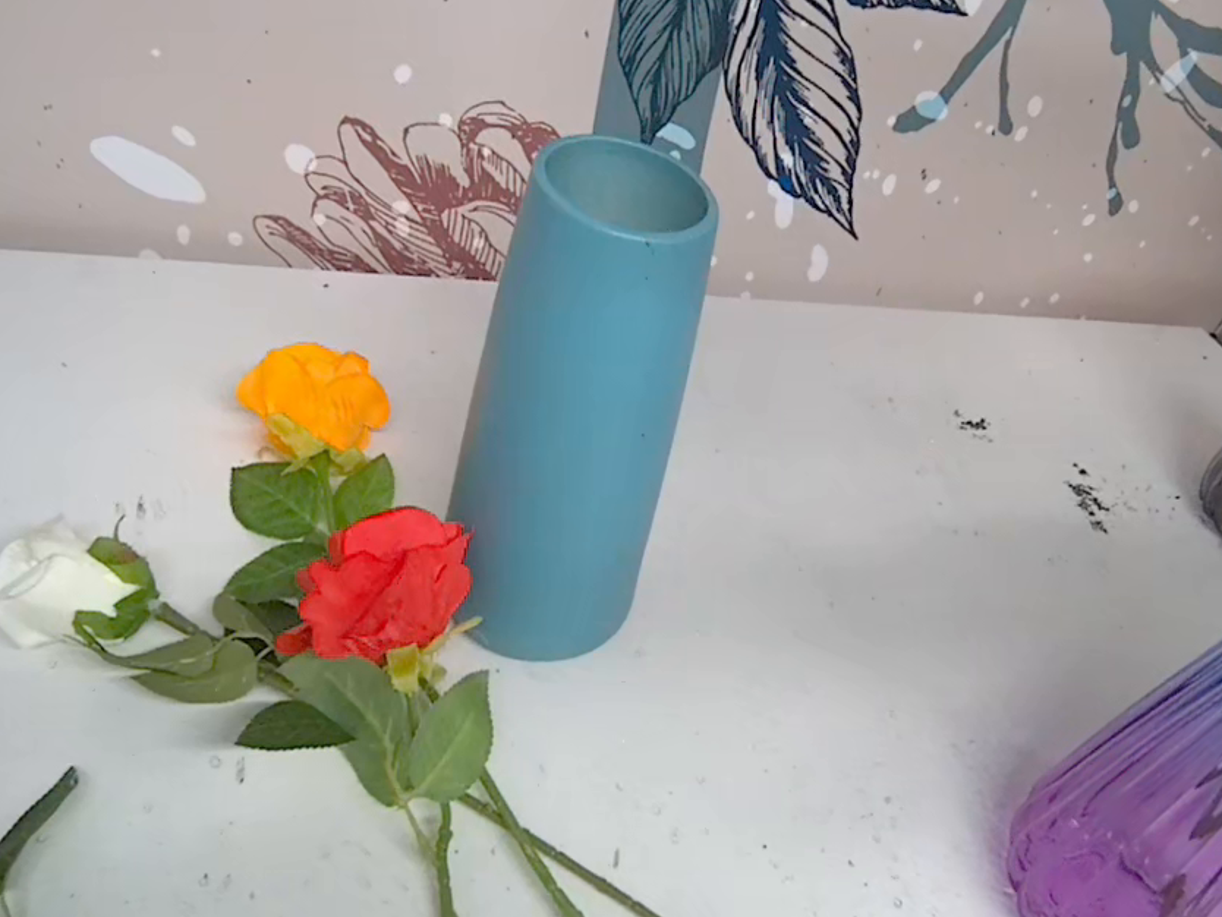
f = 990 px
If the gripper were lined up over the white rose near (x=49, y=576) but meant to reach the red rose near (x=391, y=582), which way should it shift in the image, right or left? Right
Would it be wrong to deny that the white rose near (x=49, y=576) is to the left of the red rose near (x=391, y=582), from the camera's perspective? Yes
